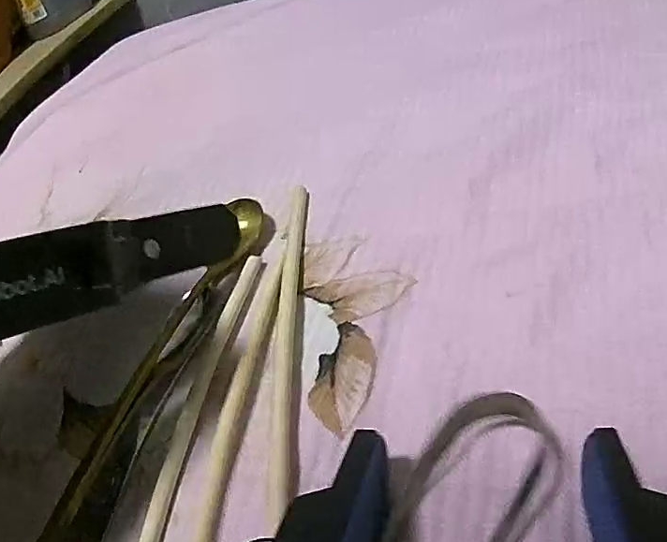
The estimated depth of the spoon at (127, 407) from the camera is 0.17 m.
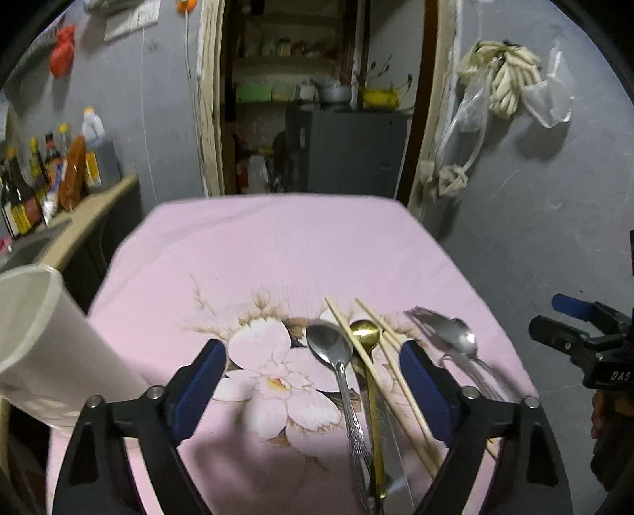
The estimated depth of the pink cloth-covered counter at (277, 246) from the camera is 0.30 m.
